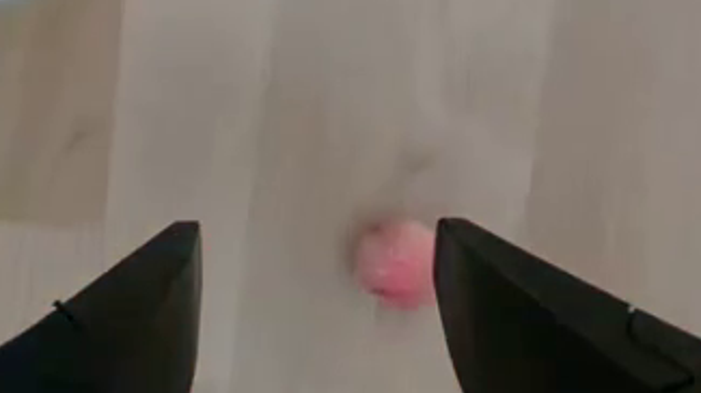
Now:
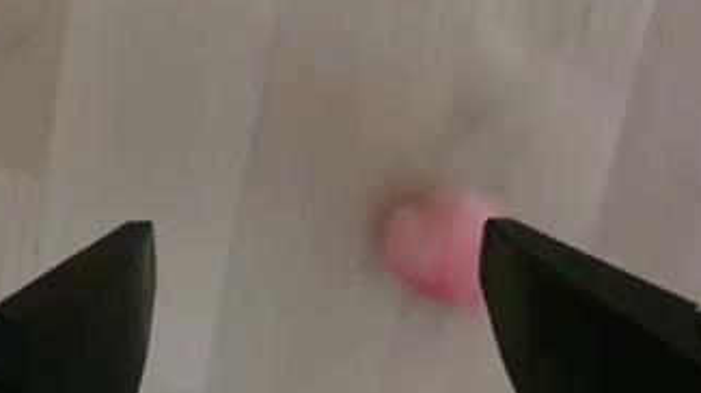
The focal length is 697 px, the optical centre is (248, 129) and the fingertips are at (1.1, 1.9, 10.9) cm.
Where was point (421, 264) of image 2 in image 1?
[383, 276]
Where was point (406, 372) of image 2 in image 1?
[380, 362]
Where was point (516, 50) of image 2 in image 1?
[443, 114]
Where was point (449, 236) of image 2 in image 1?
[405, 254]
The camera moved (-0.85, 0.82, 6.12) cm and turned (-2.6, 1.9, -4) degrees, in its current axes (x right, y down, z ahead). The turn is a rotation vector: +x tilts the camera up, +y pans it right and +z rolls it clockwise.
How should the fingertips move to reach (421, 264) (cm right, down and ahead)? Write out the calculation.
Match in image 1: (383, 276)
Lens distortion: small
With the camera's turn undone = (383, 276) rotated by (2.6, -1.9, 4) degrees = (349, 251)
Disparity in x = 349 - 421 = -72 px
Pixels from centre = 349 - 248 = 101 px
Depth = (focal length * move right - pixels from centre * move ahead) / disparity = (697 * (-0.85) - 101 * 6.12) / (-72) = (-592.45 - 618.12) / (-72) = -1210.57 / (-72) = 16.8 cm
Right of the camera = (x - centre x) * depth / focal length = (421 - 248) * 16.8 / 697 = 4.2 cm
Down from the camera = (y - centre y) * depth / focal length = (264 - 129) * 16.8 / 697 = 3.3 cm
Offset = (right, down, depth) - fingertips = (4.2, 3.3, 16.8) - (1.1, 1.9, 10.9) = (3.1, 1.4, 5.9) cm
Between the fingers? no
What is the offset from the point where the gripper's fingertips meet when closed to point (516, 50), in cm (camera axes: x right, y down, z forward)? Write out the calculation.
Match in image 1: (443, 114)
Lens distortion: small
With the camera's turn undone = (443, 114) rotated by (2.6, -1.9, 4) degrees = (420, 95)
Disparity in x = 420 - 516 = -96 px
Pixels from centre = 420 - 248 = 172 px
Depth = (focal length * move right - pixels from centre * move ahead) / disparity = (697 * (-0.85) - 172 * 6.12) / (-96) = (-592.45 - 1052.64) / (-96) = -1645.09 / (-96) = 17.1 cm
Right of the camera = (x - centre x) * depth / focal length = (516 - 248) * 17.1 / 697 = 6.6 cm
Down from the camera = (y - centre y) * depth / focal length = (50 - 129) * 17.1 / 697 = -1.9 cm
Offset = (right, down, depth) - fingertips = (6.6, -1.9, 17.1) - (1.1, 1.9, 10.9) = (5.5, -3.8, 6.2) cm
Between the fingers? no
